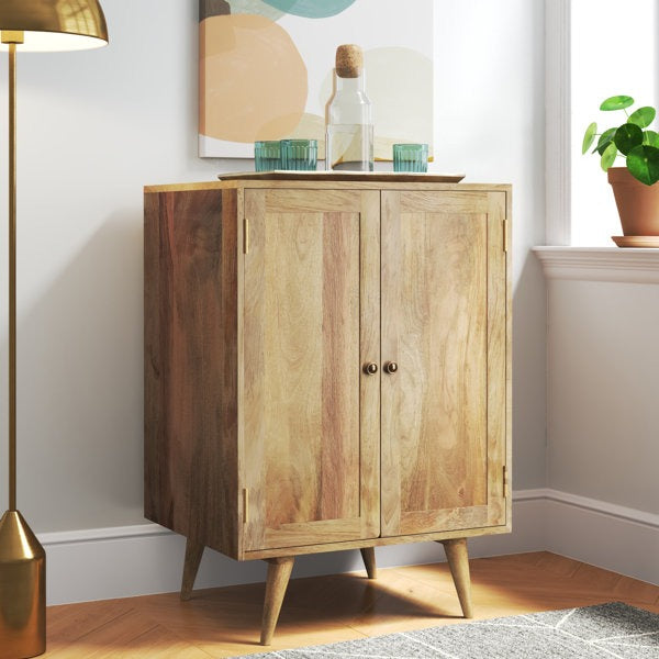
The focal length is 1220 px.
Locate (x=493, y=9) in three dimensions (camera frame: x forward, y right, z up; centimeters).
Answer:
(362, 49, 95)

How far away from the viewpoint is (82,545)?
3113 millimetres

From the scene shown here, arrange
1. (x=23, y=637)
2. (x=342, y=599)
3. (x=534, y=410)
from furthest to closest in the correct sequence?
(x=534, y=410), (x=342, y=599), (x=23, y=637)

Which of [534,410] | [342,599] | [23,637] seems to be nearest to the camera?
[23,637]

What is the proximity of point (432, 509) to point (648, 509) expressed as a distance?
757 millimetres

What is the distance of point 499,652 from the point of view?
2.71 m

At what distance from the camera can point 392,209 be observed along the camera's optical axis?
2867mm

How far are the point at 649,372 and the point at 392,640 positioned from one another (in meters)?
1.10

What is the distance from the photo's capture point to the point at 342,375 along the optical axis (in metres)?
2.84

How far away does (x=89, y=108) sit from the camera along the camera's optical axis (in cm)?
307

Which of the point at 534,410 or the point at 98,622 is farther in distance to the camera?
the point at 534,410

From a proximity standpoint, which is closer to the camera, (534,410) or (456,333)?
(456,333)

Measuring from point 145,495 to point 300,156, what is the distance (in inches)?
38.6

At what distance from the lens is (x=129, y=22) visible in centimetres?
310

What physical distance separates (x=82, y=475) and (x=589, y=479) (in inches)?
58.6

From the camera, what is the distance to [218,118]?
3176 millimetres

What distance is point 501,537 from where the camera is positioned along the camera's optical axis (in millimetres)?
3668

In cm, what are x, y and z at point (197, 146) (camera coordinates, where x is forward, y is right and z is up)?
(321, -35, 48)

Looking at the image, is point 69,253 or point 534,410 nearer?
point 69,253

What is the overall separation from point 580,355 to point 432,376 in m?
0.84

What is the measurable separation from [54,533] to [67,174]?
0.91m

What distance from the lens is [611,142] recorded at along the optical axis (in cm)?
338

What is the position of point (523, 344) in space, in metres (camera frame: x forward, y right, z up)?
(3.72, 0.59, -0.05)
